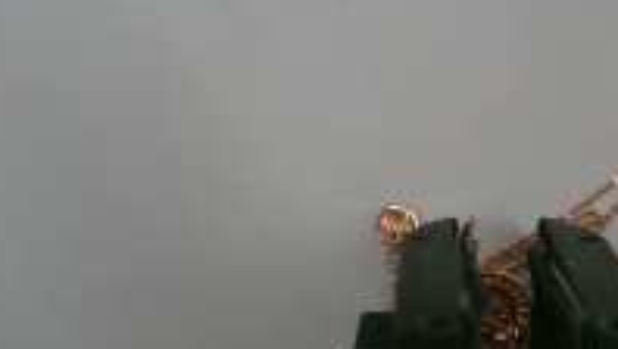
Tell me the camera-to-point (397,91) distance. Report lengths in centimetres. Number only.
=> 12.1
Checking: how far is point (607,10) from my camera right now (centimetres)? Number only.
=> 11.7
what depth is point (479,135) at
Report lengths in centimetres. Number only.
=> 11.7
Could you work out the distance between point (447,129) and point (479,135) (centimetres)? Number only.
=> 0.6
